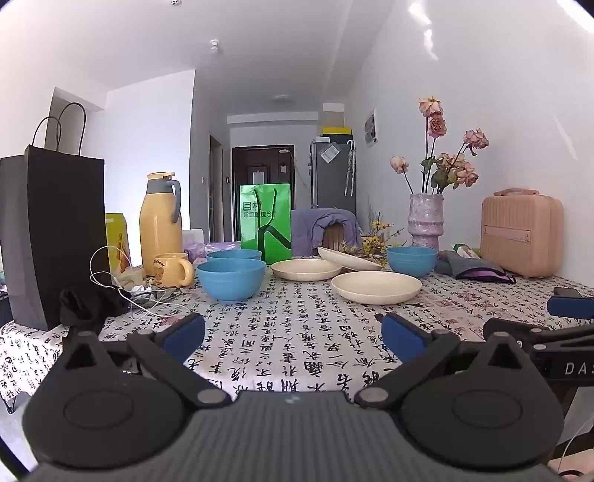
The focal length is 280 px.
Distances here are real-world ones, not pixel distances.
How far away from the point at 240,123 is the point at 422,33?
4019mm

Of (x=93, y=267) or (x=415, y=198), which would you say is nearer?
(x=93, y=267)

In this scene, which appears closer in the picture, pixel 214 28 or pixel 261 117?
pixel 214 28

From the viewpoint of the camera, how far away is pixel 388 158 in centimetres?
216.3

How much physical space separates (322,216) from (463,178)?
3.004 feet

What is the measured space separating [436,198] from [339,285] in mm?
526

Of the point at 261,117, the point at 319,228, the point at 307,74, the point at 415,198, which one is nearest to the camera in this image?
the point at 415,198

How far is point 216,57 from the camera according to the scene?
8.163 ft

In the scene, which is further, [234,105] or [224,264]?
[234,105]

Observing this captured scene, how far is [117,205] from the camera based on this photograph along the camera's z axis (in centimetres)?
287.1

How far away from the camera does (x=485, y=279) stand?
23.49 inches

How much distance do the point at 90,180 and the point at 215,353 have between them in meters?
0.46

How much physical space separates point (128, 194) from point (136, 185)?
0.15 metres

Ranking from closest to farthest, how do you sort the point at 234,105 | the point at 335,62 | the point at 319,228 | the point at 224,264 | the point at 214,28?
the point at 224,264 → the point at 319,228 → the point at 214,28 → the point at 335,62 → the point at 234,105

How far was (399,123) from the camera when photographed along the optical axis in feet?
6.02

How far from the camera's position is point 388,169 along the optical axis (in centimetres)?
219.7

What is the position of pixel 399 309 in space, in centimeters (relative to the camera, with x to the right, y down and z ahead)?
(19.2, 11.4, 47.1)

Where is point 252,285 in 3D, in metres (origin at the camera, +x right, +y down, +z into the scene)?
(-0.079, 0.073, 0.524)

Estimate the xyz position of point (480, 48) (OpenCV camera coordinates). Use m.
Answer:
(0.786, -0.835, 0.734)

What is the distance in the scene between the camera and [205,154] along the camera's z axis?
3.48 meters

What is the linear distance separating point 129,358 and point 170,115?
3.40 metres

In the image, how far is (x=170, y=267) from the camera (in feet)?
2.04

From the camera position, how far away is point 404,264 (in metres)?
0.65
